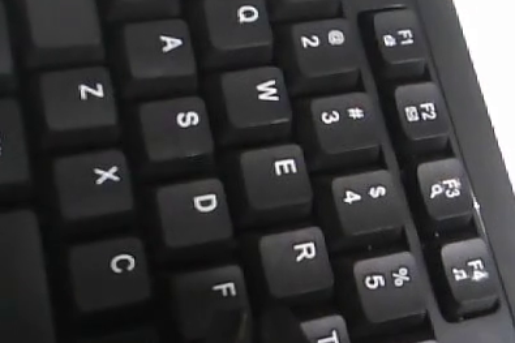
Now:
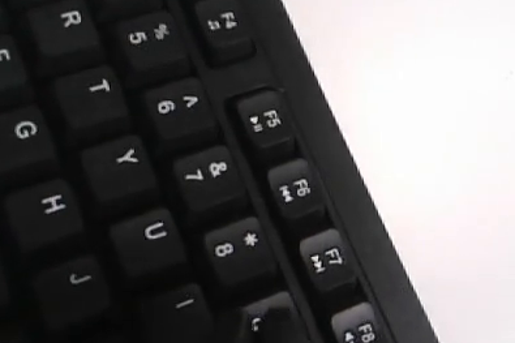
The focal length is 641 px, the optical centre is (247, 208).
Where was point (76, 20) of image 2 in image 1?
[311, 251]
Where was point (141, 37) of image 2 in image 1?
[380, 279]
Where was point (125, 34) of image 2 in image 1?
[363, 274]
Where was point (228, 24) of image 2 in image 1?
[478, 272]
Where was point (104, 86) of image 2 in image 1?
[334, 338]
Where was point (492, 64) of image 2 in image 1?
out of view
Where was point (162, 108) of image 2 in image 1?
out of view
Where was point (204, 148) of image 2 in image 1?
out of view
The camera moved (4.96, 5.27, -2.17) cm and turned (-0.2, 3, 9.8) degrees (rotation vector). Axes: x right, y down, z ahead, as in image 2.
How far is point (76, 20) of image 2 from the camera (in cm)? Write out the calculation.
In image 1: (311, 251)
Lens distortion: small
Without the rotation = (311, 251) rotated by (0.2, -3, -9.8) degrees = (284, 240)
Disparity in y = 240 - 20 = 220 px
Pixels from centre = 240 - 208 = 32 px
Depth = (focal length * move down - pixels from centre * move ahead) / disparity = (641 * 5.27 - 32 * (-2.17)) / 220 = (3378.07 - (-69.44)) / 220 = 3447.51 / 220 = 15.7 cm
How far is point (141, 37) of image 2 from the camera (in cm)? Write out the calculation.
In image 1: (380, 279)
Lens distortion: small
Without the rotation = (380, 279) rotated by (0.2, -3, -9.8) degrees = (355, 255)
Disparity in y = 255 - 37 = 218 px
Pixels from centre = 255 - 208 = 47 px
Depth = (focal length * move down - pixels from centre * move ahead) / disparity = (641 * 5.27 - 47 * (-2.17)) / 218 = (3378.07 - (-101.99)) / 218 = 3480.06 / 218 = 16.0 cm
